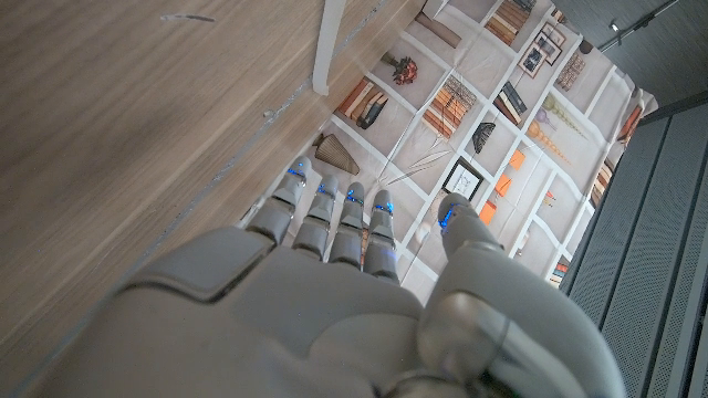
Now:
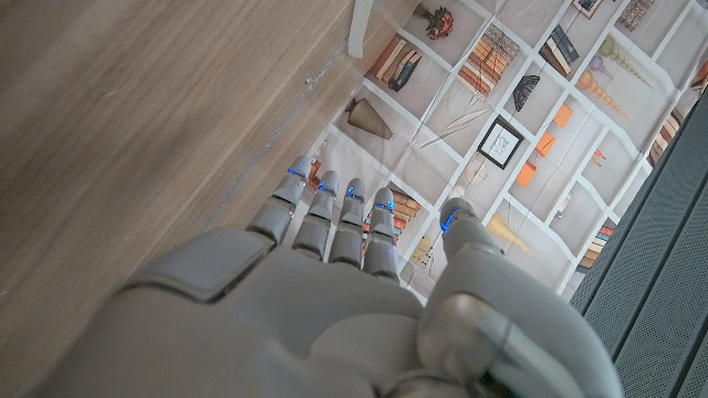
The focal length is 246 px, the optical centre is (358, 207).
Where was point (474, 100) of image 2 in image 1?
[437, 141]
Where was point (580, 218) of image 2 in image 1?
[538, 255]
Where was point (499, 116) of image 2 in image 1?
[461, 157]
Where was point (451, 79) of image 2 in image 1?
[416, 121]
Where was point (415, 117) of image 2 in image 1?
[382, 155]
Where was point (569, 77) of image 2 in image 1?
[520, 126]
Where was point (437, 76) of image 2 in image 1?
[403, 118]
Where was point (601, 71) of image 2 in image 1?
[546, 122]
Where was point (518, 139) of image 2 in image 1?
[478, 180]
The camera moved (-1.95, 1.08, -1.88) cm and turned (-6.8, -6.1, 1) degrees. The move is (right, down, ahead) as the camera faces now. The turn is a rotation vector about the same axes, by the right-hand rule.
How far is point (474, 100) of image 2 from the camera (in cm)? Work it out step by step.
Same point in image 1: (437, 141)
Lens distortion: small, but non-square pixels can throw off triangulation
Depth ≈ 68.2 cm
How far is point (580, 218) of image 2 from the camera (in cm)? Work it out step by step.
Same point in image 1: (538, 255)
Lens distortion: small
With the camera's turn undone = (538, 255) rotated by (6.8, 6.1, -1) degrees = (579, 225)
Shift in y = 225 − 218 = 7 px, too small to triangulate
Depth ≈ 72.6 cm
